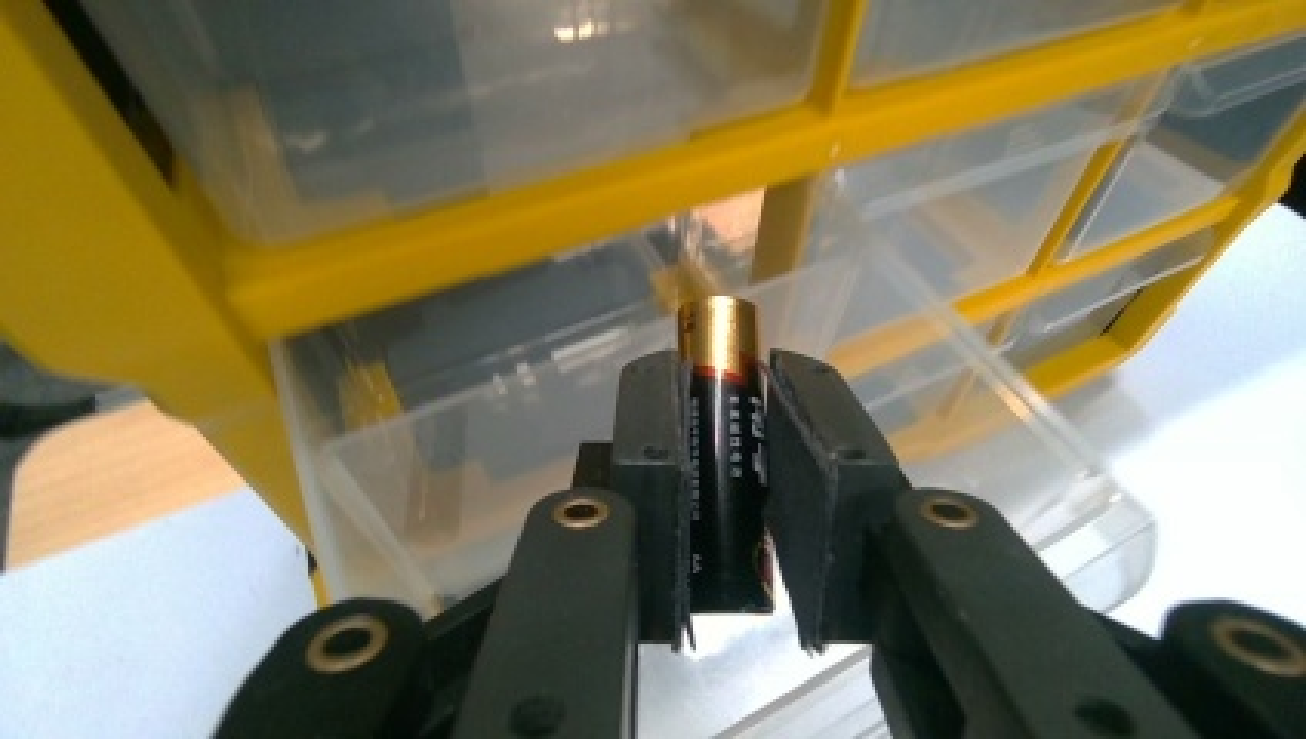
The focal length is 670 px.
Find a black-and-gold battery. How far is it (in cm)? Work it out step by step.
Location: (719, 318)
Edges: (717, 296), (732, 610)
Apparent size = sqrt((732 - 717)^2 + (610 - 296)^2) = 314 px
Real size: about 4.9 cm
Distance from the camera = focal length * real size / apparent size = 670 * 4.9 / 314 = 10.5 cm
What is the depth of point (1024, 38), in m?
0.158
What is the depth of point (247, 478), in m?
0.131
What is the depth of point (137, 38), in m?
0.085
